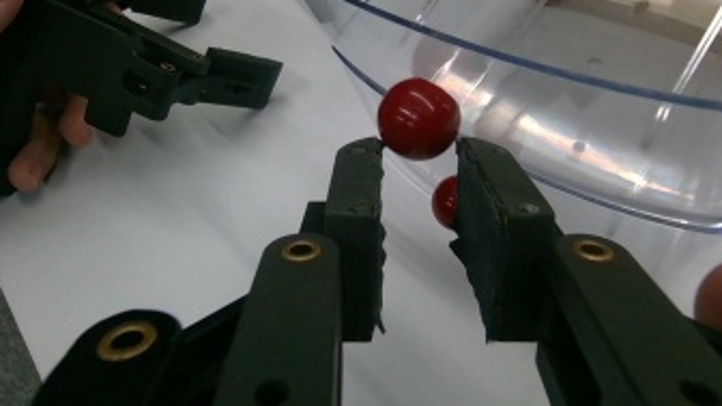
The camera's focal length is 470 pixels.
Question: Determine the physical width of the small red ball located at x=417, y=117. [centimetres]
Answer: 1.8 centimetres.

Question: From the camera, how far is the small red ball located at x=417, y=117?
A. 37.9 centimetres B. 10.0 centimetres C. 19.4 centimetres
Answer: B.

